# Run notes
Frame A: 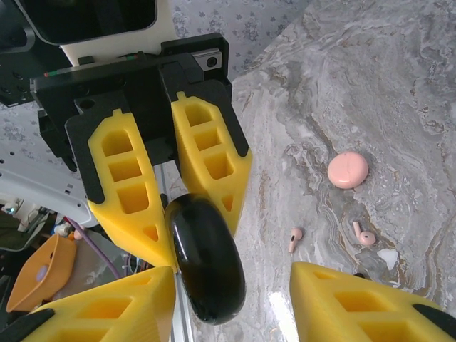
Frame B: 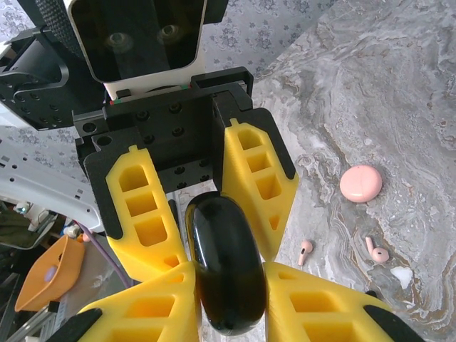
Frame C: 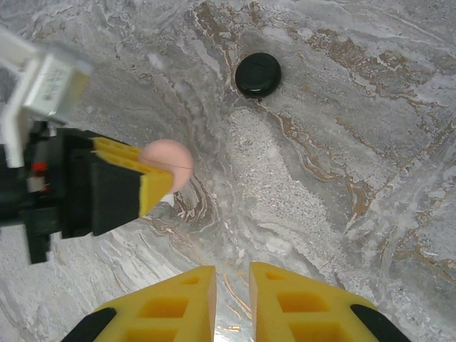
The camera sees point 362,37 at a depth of twenty-eight centimetres.
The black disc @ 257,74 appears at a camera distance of twenty-nine centimetres.
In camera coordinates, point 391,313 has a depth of twenty-three centimetres.
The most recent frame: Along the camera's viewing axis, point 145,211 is twenty-one centimetres out.
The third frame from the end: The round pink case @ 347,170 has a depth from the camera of thirty-five centimetres.
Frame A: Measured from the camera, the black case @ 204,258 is nine centimetres away.
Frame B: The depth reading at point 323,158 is forty-two centimetres.
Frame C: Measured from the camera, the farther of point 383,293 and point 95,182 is point 383,293.
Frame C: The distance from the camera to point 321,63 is twenty-nine centimetres.
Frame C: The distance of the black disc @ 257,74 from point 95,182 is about nineteen centimetres.
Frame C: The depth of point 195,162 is thirty-one centimetres.
